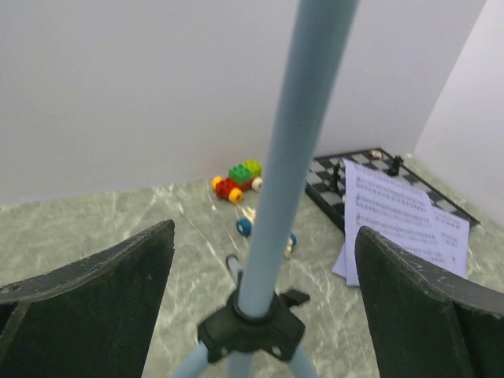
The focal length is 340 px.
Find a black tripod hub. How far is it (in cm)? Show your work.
Pixel: (231, 332)
Endpoints: (198, 325), (304, 325)
Size in pixels = 304 - 198 = 106 px
Physical size ≈ 6.2 cm
Depth = focal length · physical size / size in pixels = 340 · 6.2 / 106 = 19.9 cm
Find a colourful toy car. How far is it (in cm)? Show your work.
Pixel: (242, 180)
Endpoints: (231, 167), (245, 190)
Size in pixels = √((245 - 231)² + (190 - 167)²) = 27 px
Physical size ≈ 5.2 cm
Depth = focal length · physical size / size in pixels = 340 · 5.2 / 27 = 65.5 cm
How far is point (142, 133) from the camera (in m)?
0.581
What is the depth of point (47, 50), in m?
0.456
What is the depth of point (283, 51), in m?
0.609
